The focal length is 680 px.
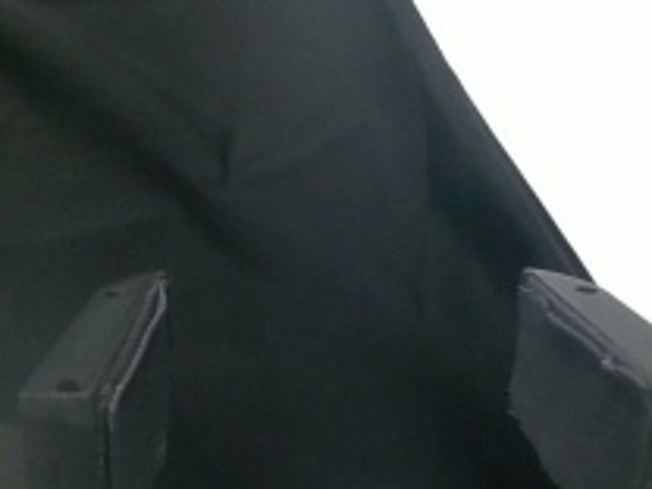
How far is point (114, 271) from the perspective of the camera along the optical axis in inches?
6.42

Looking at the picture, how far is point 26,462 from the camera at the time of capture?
0.204 ft

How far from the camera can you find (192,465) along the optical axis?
13.1 cm

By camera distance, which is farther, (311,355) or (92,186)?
(92,186)

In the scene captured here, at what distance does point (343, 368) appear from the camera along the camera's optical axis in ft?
0.45

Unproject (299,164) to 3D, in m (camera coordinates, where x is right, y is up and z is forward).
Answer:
(-0.007, 0.020, 0.172)

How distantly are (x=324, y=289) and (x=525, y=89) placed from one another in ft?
0.24

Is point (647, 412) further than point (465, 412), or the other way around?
point (465, 412)

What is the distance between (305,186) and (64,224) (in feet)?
0.21

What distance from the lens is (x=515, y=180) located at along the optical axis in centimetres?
15.7

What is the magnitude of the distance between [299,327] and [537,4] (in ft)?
0.37

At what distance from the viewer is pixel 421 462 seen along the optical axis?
4.67 inches

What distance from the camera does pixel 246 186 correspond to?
6.66 inches

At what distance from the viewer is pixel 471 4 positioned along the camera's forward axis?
19.3cm

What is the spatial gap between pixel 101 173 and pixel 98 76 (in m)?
0.04

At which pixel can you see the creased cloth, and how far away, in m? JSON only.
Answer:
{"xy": [89, 139], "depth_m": 0.184}

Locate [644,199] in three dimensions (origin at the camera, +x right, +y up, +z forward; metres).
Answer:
(0.069, 0.010, 0.154)

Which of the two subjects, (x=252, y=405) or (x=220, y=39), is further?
(x=220, y=39)
